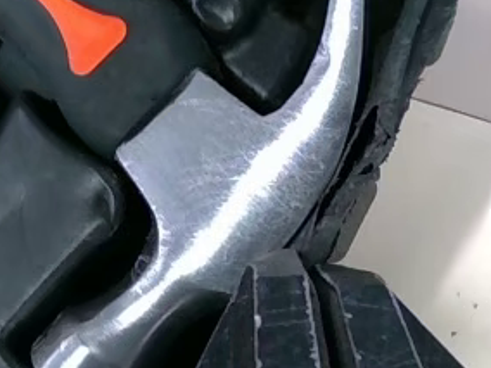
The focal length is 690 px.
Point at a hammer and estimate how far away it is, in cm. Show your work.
Pixel: (216, 180)
Edges: (163, 109), (298, 230)
Size in pixels = √((298 - 163)² + (230 - 109)²) = 181 px
Actual size ≈ 3.2 cm
Distance = focal length · actual size / size in pixels = 690 · 3.2 / 181 = 12.2 cm
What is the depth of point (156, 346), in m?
0.124
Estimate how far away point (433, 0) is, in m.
0.114
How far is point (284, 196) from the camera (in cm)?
11.7
